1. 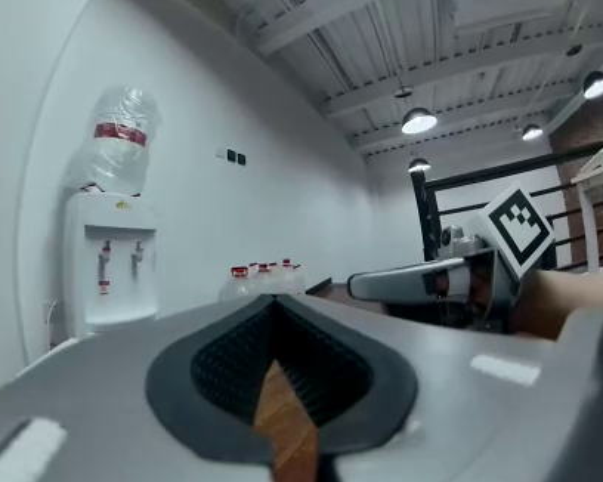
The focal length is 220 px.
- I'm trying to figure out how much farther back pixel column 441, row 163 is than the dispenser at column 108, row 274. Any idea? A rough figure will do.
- 13 feet.
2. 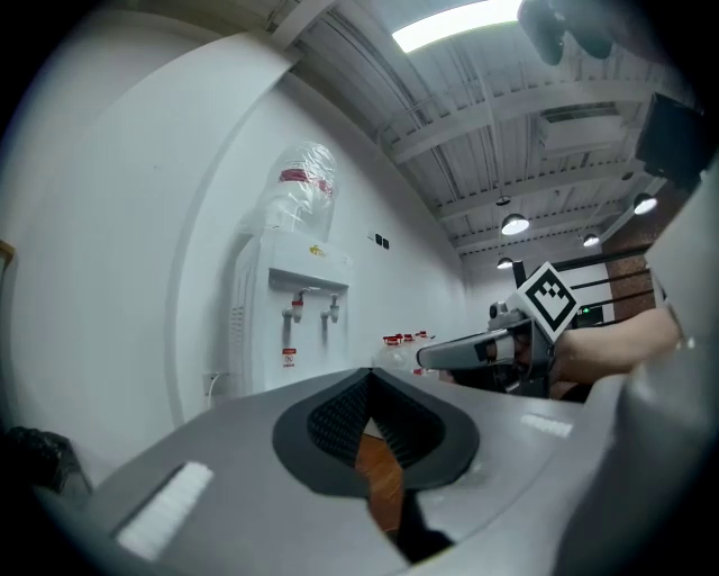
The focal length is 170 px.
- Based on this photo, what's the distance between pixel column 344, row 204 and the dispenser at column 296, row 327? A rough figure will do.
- 4 feet.
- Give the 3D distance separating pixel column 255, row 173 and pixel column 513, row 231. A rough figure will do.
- 11 feet.
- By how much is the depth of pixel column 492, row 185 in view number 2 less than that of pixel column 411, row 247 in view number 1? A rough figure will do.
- 8 feet.
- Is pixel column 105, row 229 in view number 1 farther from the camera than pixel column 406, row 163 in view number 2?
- No.
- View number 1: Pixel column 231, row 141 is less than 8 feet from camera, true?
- Yes.
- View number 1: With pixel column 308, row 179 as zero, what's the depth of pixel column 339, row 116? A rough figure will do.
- 2 feet.
